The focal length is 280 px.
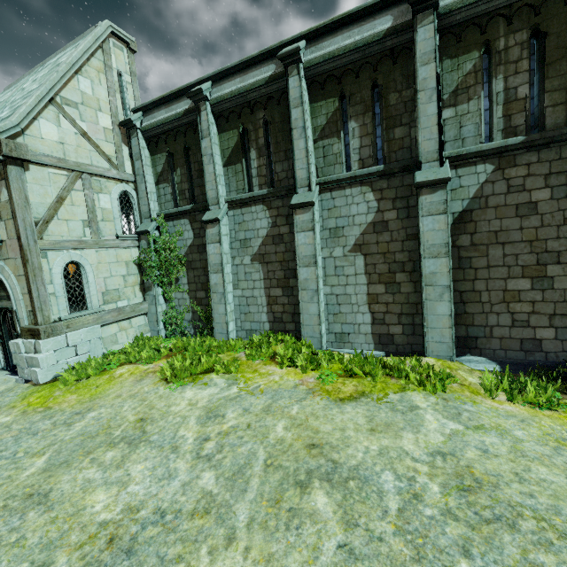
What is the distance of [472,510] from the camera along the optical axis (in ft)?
10.9

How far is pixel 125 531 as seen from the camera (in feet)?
12.7

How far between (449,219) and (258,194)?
6210 millimetres

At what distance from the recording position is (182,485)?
177 inches

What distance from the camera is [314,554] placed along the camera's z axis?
304 cm

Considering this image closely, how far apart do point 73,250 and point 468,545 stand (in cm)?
1259

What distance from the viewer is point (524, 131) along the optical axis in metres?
7.16

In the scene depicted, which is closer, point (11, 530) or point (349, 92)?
point (11, 530)

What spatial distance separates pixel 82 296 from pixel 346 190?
576 inches

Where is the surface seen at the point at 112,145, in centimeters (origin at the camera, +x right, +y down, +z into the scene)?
(-706, -571, 1174)

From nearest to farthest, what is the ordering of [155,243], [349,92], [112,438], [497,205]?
[112,438]
[497,205]
[349,92]
[155,243]

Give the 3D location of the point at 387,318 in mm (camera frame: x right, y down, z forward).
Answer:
(3227, 1085, 8789)

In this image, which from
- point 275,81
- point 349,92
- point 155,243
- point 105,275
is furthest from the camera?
point 155,243

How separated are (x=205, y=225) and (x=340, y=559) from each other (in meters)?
10.1

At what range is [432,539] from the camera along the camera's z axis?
304 cm

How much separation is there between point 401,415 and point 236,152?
32.6 ft

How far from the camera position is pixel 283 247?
33.3 ft

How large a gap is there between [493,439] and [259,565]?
3.91 meters

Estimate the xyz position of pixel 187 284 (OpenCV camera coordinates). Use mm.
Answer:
(-4132, 57, 12188)

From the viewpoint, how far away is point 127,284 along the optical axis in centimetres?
1205

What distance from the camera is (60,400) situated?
7.97 meters

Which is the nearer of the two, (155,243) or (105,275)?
(105,275)

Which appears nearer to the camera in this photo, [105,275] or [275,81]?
[275,81]
